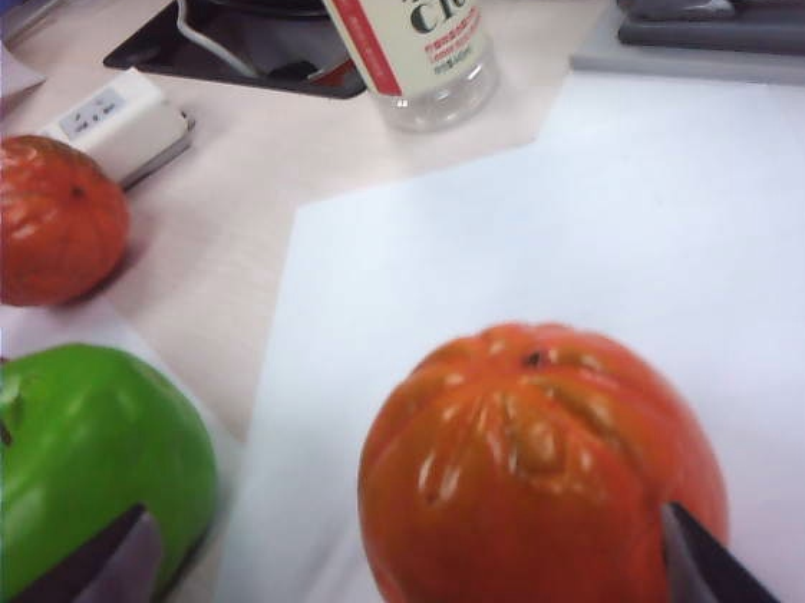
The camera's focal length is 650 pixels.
Q: Which vertical edge of the picture, right or left, is furthest from the white power strip?
A: right
Q: Panning which way, right or left, would be a mistake if you want the white power strip centred in the shot?
A: right
